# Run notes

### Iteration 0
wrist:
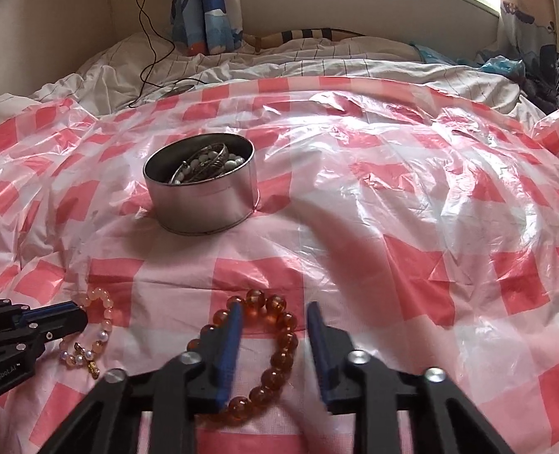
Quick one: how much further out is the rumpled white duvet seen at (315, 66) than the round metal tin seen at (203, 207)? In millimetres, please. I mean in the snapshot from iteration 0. 373 millimetres
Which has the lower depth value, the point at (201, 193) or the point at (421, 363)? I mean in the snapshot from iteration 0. the point at (421, 363)

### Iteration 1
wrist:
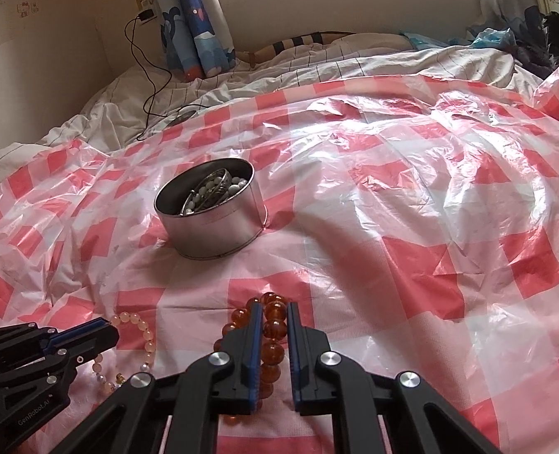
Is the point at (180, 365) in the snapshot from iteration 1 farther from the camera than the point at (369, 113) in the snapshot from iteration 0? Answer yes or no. no
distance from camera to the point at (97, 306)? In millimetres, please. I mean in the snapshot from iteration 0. 145 millimetres

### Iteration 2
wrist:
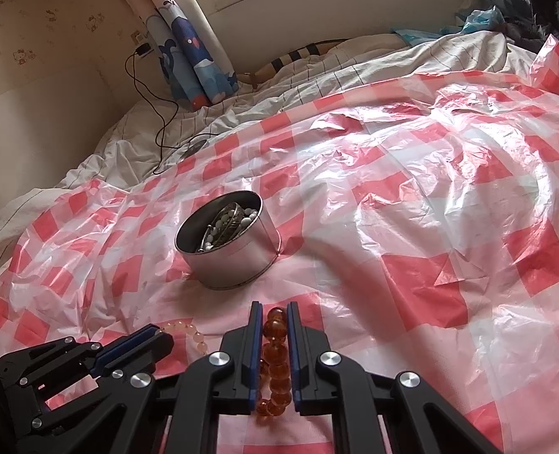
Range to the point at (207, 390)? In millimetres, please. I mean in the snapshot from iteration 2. 58 millimetres
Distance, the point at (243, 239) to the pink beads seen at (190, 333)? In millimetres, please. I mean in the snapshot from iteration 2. 93 millimetres
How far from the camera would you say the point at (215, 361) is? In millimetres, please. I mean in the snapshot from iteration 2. 73 millimetres
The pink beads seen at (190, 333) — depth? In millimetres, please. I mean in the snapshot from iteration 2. 191 millimetres
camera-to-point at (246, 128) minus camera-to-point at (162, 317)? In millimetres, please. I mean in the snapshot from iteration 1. 221 millimetres
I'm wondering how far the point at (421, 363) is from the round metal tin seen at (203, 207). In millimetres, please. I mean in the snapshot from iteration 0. 172 millimetres
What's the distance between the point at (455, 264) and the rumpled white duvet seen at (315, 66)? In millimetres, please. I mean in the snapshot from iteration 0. 598 millimetres
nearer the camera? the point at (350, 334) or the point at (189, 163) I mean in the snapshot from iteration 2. the point at (350, 334)
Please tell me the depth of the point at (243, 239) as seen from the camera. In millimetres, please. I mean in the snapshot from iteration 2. 212 millimetres
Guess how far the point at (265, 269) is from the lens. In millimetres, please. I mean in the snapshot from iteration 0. 159 millimetres
